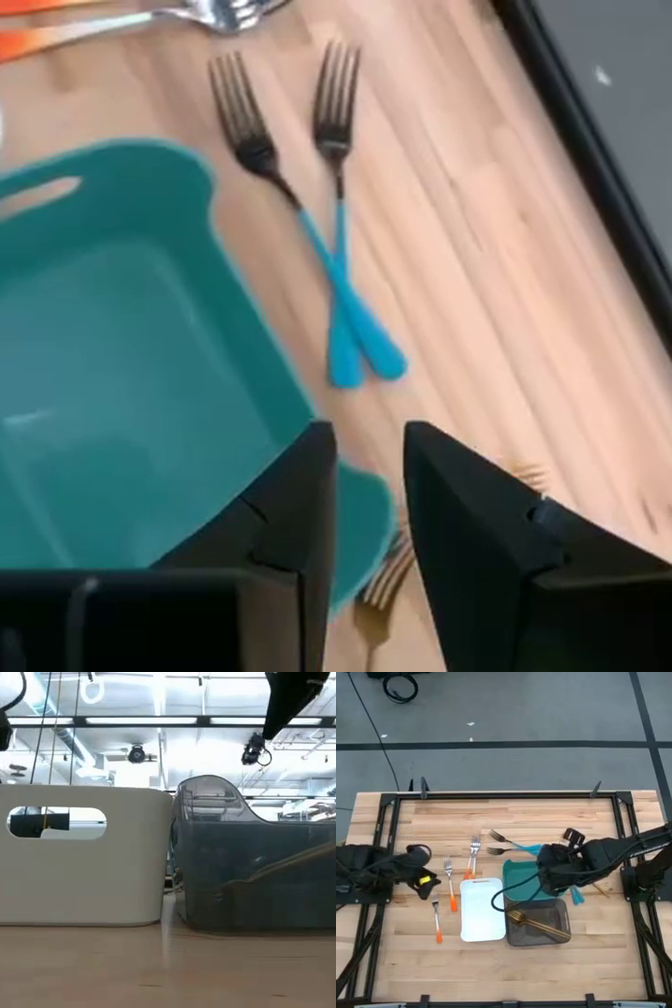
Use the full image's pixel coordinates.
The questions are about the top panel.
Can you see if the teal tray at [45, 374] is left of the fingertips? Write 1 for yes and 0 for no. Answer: 1
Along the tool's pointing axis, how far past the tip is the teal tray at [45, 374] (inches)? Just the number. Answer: 6.5
